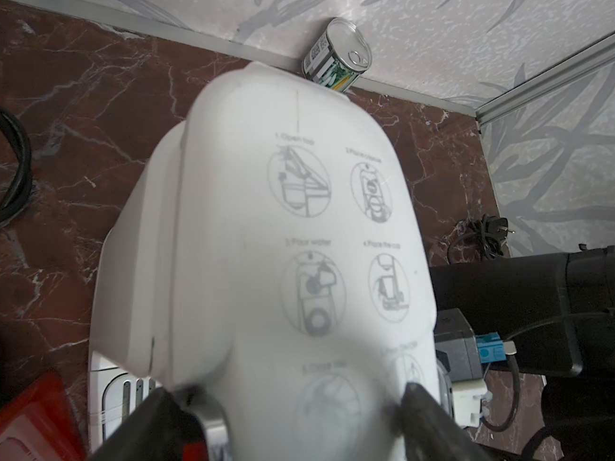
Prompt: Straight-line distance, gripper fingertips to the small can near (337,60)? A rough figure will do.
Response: About 40 cm

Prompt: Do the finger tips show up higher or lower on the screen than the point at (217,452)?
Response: Higher

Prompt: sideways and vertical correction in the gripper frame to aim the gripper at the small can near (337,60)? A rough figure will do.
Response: Right by 7 cm / up by 8 cm

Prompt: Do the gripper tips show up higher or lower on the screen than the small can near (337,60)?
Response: Lower

